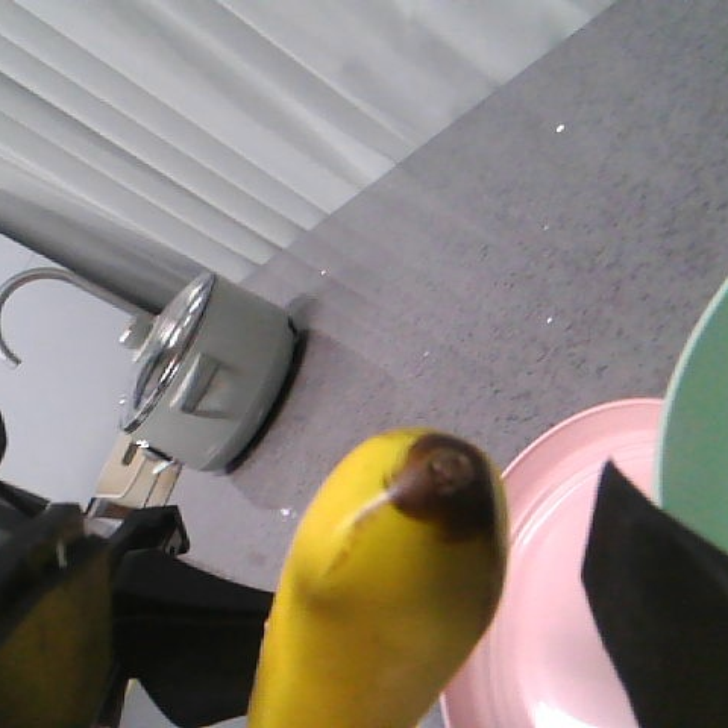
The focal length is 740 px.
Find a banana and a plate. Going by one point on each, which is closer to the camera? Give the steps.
Banana: at (389, 587), depth: about 10.7 cm
Plate: at (537, 671), depth: about 36.6 cm
Compare the depths: 10.7 < 36.6
Closer: banana
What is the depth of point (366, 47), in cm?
83.5
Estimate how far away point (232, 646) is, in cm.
20.9
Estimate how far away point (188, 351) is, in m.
0.892
